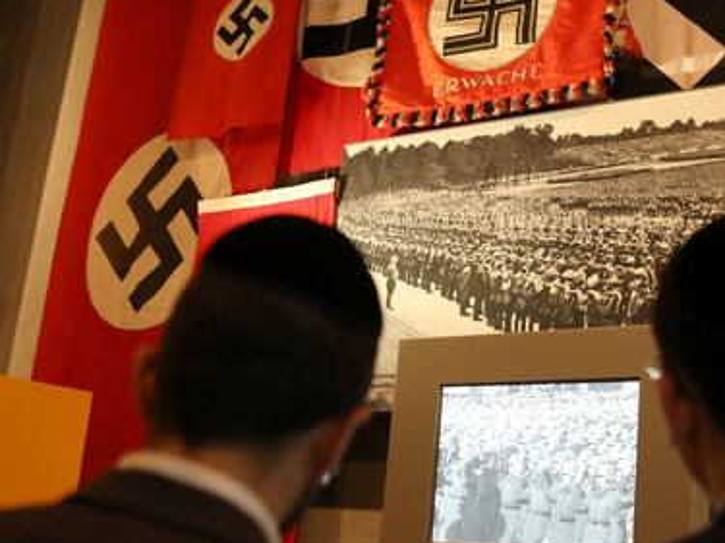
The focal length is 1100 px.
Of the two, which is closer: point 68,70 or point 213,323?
point 213,323

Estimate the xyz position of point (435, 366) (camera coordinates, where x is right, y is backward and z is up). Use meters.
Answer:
(0.23, -3.46, -0.30)

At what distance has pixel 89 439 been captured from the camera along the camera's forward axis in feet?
15.4

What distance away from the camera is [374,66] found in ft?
14.8

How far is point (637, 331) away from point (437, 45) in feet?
5.64

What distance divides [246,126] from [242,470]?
13.1ft

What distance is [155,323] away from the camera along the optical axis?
16.0ft

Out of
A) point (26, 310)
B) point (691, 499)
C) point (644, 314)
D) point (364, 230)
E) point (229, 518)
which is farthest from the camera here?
point (26, 310)

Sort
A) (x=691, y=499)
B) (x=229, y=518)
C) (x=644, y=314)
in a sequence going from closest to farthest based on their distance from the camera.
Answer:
(x=229, y=518), (x=691, y=499), (x=644, y=314)

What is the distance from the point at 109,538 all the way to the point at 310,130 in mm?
3946

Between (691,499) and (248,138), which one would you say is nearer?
(691,499)

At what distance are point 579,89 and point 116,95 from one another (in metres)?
2.60

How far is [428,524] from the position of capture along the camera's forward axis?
10.8ft

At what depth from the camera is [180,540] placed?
0.90 metres

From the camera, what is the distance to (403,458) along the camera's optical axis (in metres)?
3.42

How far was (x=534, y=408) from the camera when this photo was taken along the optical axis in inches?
126

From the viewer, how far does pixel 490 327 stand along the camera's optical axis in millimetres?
3767

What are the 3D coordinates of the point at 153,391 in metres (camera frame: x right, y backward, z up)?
(-0.20, -1.05, -0.11)

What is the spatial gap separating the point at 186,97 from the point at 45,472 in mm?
2376

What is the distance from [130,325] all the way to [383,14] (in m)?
1.75

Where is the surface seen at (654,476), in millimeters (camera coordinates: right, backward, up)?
(772, -2827, -541)

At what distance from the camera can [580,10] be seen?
3.93 m

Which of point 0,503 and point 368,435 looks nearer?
point 0,503
